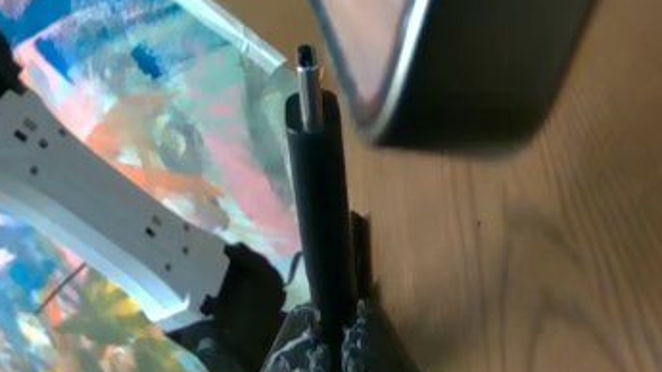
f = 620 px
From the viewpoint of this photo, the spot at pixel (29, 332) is 142.3 cm away.
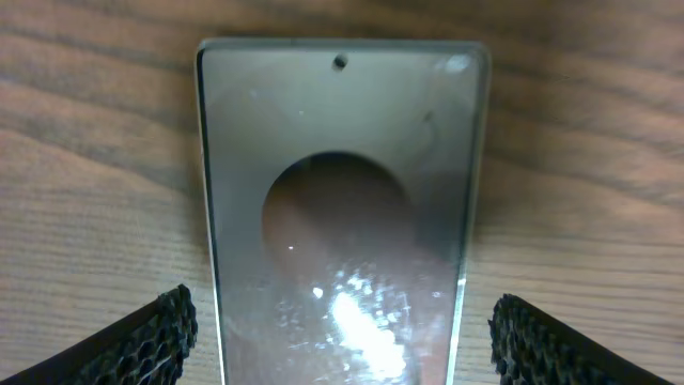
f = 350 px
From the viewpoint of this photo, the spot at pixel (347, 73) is 10.0 cm away.
